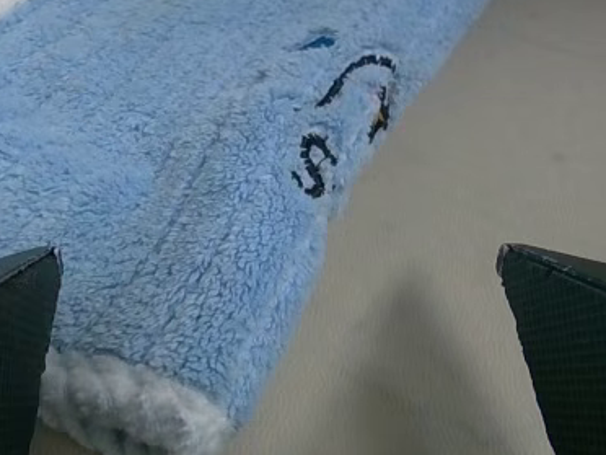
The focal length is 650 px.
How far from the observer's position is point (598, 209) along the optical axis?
0.148m

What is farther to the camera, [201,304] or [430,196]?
[430,196]

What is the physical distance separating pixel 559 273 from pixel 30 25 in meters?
0.129

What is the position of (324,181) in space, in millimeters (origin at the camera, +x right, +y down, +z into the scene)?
(4, -9, 125)

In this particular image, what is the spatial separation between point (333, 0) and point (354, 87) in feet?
0.106

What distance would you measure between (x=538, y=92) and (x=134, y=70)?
0.100m

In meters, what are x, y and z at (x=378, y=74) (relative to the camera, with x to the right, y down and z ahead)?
(0.017, -0.034, 0.146)

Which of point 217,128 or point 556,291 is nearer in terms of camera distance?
point 556,291

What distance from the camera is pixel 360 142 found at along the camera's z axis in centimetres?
13.7

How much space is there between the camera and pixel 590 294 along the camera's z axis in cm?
8.3

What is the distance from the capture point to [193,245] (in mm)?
105

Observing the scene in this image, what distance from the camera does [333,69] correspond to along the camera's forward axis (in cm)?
14.0

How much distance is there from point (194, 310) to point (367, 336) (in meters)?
0.037

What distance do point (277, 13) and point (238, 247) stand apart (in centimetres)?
7.3

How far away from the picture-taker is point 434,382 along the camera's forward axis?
11.8 centimetres

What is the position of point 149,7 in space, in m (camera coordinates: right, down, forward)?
(-0.038, -0.055, 0.156)

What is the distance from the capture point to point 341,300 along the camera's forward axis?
0.403 ft

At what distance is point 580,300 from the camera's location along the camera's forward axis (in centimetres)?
8.5

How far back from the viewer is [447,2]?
171 mm

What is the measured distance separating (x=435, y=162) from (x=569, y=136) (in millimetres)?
37

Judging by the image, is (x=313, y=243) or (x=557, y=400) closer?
(x=557, y=400)
